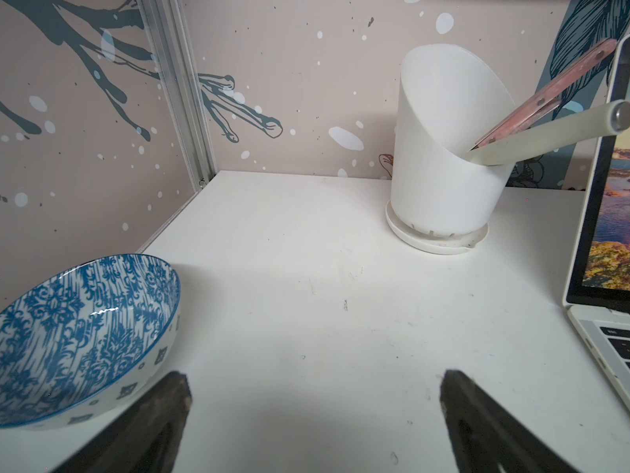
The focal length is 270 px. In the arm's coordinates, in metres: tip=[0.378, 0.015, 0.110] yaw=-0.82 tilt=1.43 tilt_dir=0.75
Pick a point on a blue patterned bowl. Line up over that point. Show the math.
Blue patterned bowl: at (65, 339)
Going straight down, the gripper lands: below the image
Offset right in the image: about -0.189 m
Offset up in the image: about 0.071 m
Image right, in the arm's axes = (cos(yaw), sin(yaw)) = (cos(-0.82), sin(-0.82)) = (0.682, -0.731)
Image up, in the arm's axes = (-sin(yaw), cos(yaw)) = (0.731, 0.682)
Move = offset right * image right + offset up * image up = -0.189 * (0.682, -0.731) + 0.071 * (0.731, 0.682) = (-0.077, 0.187) m
Target = tip + move = (0.378, 0.015) + (-0.077, 0.187) = (0.301, 0.202) m
Length of the move = sqrt((-0.077)^2 + 0.187^2) = 0.202 m
Lined up already (within 0.02 m)? 0.202 >= 0.02, so no
